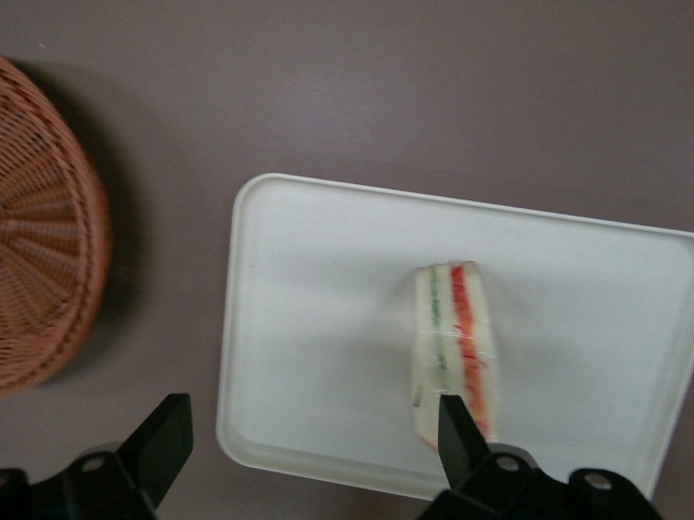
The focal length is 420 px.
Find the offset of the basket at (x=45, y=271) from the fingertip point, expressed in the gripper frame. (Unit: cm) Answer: Left 25.1 centimetres, up 1.4 centimetres, forward 20.5 centimetres.
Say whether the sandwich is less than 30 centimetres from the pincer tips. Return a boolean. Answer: True
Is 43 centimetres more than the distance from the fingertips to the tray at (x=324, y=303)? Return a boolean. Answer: True
